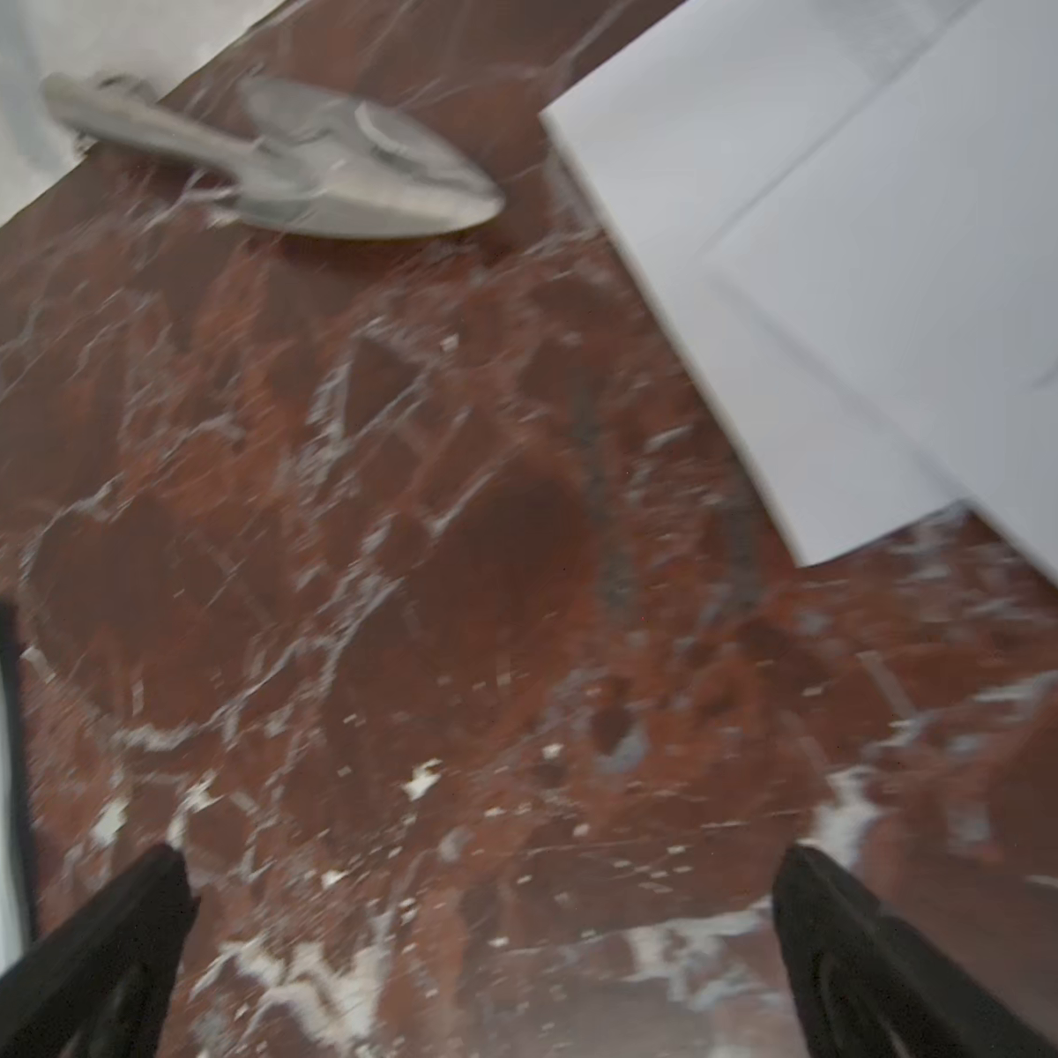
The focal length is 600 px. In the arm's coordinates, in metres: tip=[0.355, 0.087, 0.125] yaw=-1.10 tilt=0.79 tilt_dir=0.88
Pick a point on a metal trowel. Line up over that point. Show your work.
Metal trowel: pixel (346, 170)
Spot straight below the gripper: (601, 776)
Error right in the picture ≈ -0.094 m
Error up in the picture ≈ 0.240 m
Picture right, in the arm's axes = (cos(yaw), sin(yaw)) = (cos(-1.10), sin(-1.10)) = (0.454, -0.891)
Picture up, in the arm's axes = (-sin(yaw), cos(yaw)) = (0.891, 0.454)
Move = error right · picture right + error up · picture up = -0.094 · (0.454, -0.891) + 0.240 · (0.891, 0.454) = (0.171, 0.193) m
Target = tip + move = (0.355, 0.087) + (0.171, 0.193) = (0.526, 0.280) m
Distance to move = √(0.171² + 0.193²) = 0.258 m
Lined up before moving (within 0.02 m)? 0.258 ≥ 0.02, so no
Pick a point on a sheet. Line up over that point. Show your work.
Sheet: pixel (1052, 255)
Spot straight below the gripper: (601, 776)
Error right in the picture ≈ 0.147 m
Error up in the picture ≈ 0.146 m
Picture right, in the arm's axes = (cos(yaw), sin(yaw)) = (cos(-1.10), sin(-1.10)) = (0.454, -0.891)
Picture up, in the arm's axes = (-sin(yaw), cos(yaw)) = (0.891, 0.454)
Move = error right · picture right + error up · picture up = 0.147 · (0.454, -0.891) + 0.146 · (0.891, 0.454) = (0.197, -0.065) m
Target = tip + move = (0.355, 0.087) + (0.197, -0.065) = (0.552, 0.022) m
Distance to move = √(0.197² + (-0.065)²) = 0.207 m
Lined up before moving (within 0.02 m)? 0.207 ≥ 0.02, so no
